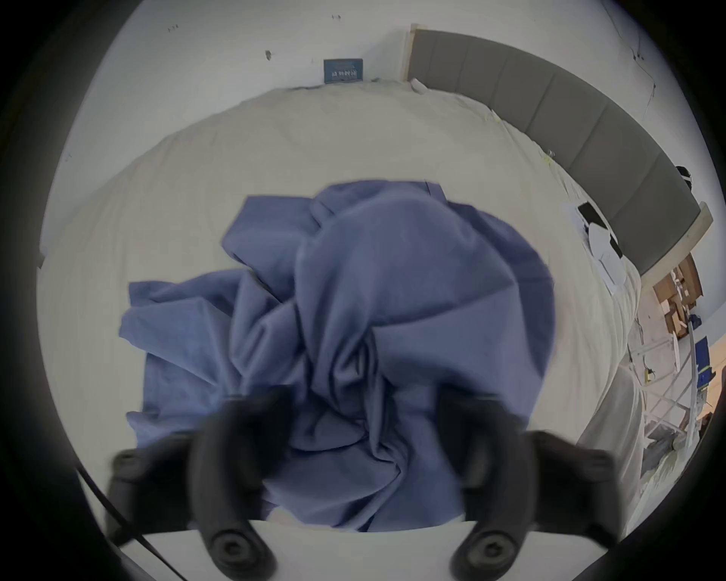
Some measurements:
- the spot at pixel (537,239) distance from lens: 9.1in
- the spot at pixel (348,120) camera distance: 13.0in
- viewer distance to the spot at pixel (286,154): 10.5in
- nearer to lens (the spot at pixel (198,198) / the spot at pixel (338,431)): The spot at pixel (338,431)
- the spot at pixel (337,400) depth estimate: 4.9in
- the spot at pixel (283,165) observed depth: 10.0in
